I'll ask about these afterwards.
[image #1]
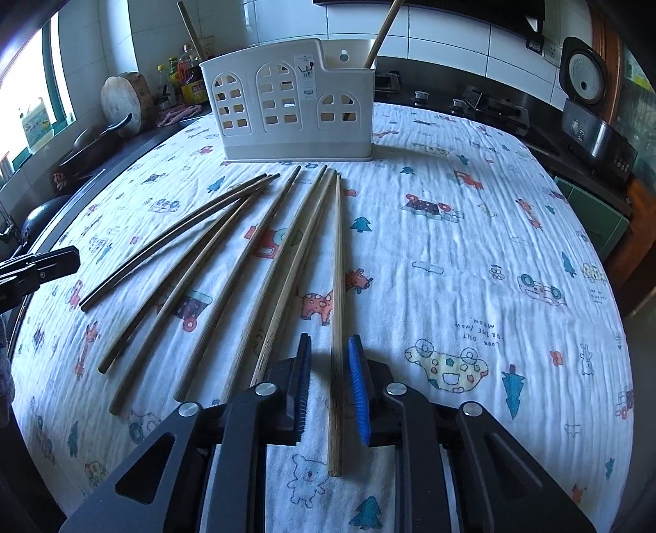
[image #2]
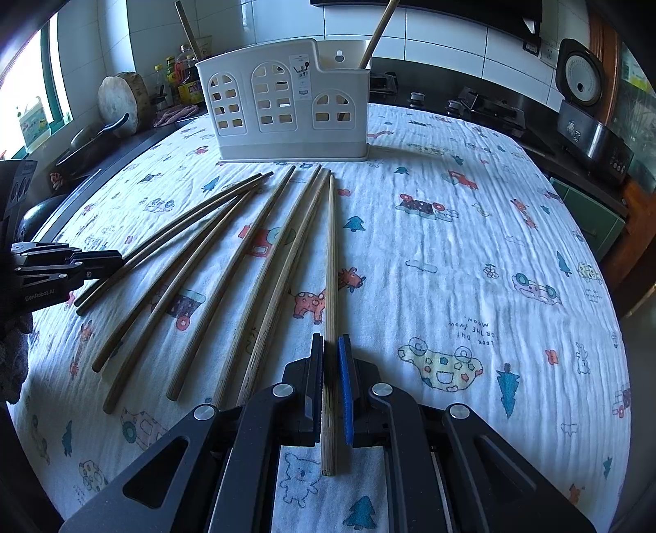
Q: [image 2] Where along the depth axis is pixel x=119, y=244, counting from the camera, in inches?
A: 7.9 inches or so.
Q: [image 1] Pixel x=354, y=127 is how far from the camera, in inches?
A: Depth: 9.1 inches.
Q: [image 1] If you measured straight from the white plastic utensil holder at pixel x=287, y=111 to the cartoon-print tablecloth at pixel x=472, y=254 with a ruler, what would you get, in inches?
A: ~8.9 inches
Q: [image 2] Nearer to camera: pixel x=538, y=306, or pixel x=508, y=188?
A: Pixel x=538, y=306, by the look of it.
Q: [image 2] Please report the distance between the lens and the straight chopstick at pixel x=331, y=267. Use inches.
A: The depth is 6.3 inches.
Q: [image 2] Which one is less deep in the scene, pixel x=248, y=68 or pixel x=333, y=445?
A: Pixel x=333, y=445, it seems.
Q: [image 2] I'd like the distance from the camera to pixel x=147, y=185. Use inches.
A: I'd say 11.0 inches.
